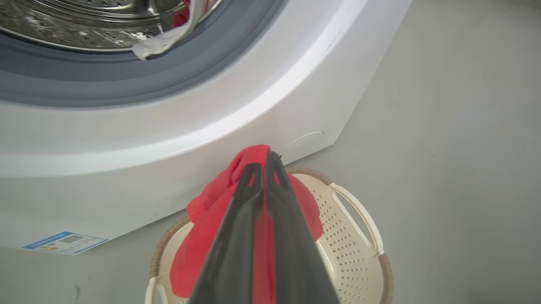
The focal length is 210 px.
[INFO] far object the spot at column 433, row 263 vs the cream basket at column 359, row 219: spot at column 433, row 263
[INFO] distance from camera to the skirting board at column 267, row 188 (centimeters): Not in this picture
